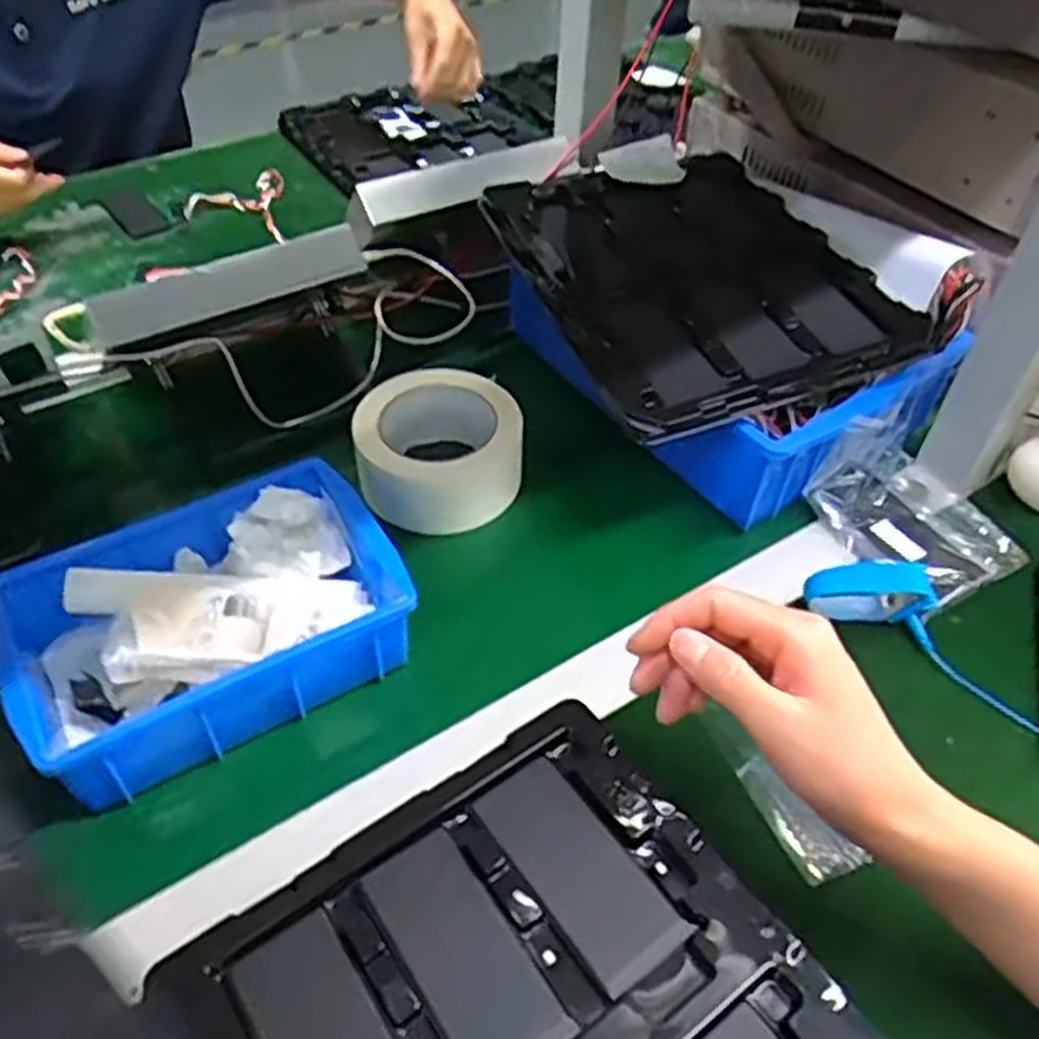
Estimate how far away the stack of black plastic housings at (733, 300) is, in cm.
63.5
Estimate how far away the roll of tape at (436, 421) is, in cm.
61.7
